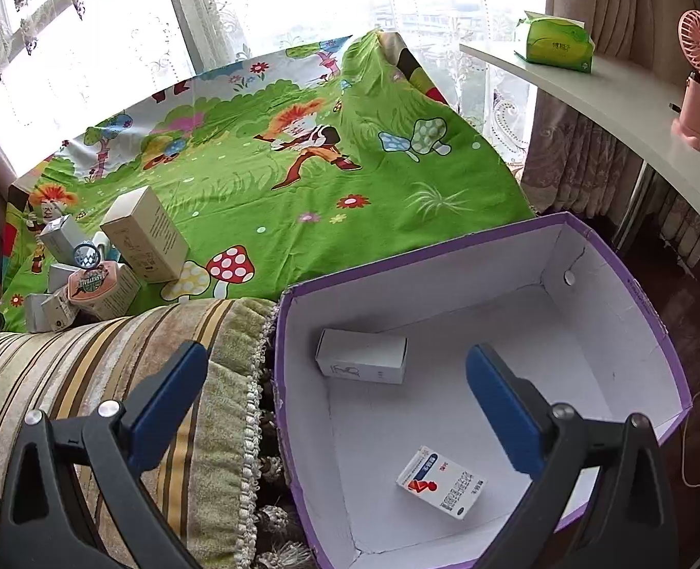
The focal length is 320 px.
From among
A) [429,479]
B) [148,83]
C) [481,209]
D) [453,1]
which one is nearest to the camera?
[429,479]

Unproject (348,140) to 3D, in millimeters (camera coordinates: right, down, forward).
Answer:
(-1, -210, 432)

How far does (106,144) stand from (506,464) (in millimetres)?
969

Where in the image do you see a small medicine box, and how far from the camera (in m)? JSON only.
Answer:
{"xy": [441, 488], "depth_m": 0.211}

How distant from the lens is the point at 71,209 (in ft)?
1.599

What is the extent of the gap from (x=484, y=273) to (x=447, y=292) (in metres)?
0.045

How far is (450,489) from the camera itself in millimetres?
209

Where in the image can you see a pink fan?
[697, 80]

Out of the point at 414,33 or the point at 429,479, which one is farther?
the point at 414,33

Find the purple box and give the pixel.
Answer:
(651, 321)

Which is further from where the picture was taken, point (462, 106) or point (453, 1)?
point (462, 106)

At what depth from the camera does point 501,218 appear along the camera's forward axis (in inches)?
11.43

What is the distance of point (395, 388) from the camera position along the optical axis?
0.306m

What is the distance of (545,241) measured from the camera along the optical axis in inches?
11.53

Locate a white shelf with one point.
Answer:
[642, 101]

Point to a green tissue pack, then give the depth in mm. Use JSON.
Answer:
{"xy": [554, 41], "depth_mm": 315}

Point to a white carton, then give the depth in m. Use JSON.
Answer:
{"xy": [361, 356], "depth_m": 0.295}

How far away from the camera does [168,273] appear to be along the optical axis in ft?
0.986

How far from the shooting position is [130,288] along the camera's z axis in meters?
0.298

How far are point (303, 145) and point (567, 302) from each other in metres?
0.436

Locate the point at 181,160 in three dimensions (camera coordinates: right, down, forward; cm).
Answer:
(-33.9, -24.2, 53.7)

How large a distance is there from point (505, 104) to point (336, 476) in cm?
101.2

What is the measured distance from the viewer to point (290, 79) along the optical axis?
22.16 inches
